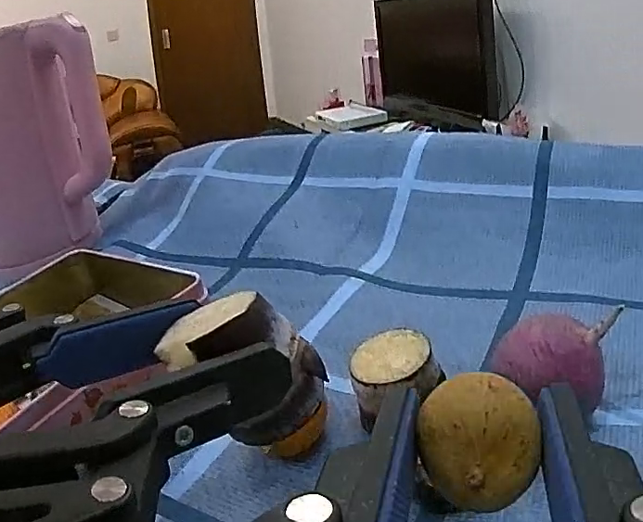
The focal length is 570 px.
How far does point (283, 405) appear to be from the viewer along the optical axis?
15.7cm

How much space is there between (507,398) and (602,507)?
1.36 inches

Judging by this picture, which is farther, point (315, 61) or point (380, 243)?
point (315, 61)

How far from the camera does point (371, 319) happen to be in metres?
0.33

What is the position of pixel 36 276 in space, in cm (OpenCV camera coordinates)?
(-20.3, 1.1, 36.6)

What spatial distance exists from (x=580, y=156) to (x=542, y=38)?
144.5 centimetres

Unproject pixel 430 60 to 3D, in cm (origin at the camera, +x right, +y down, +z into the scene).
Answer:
(38.2, -74.6, 200.3)

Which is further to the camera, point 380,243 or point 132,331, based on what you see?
point 380,243

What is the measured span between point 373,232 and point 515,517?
26.9cm

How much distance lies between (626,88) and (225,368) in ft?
5.08

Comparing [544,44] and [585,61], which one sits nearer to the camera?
[585,61]

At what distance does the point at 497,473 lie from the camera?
9.9 cm

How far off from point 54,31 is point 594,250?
1.537 ft

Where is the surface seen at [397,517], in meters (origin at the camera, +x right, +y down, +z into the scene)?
(0.011, 0.042, 0.087)

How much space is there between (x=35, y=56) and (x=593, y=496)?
1.724ft

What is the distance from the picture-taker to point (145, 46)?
409.4 cm

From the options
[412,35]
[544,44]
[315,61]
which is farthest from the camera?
[315,61]

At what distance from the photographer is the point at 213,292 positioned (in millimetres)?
397

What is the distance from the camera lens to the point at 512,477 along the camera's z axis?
9.9cm

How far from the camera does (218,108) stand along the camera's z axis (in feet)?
14.54

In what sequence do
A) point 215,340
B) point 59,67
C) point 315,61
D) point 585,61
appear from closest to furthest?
point 215,340
point 59,67
point 585,61
point 315,61

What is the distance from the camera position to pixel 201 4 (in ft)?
13.44

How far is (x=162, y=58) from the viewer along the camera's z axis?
414.6 cm
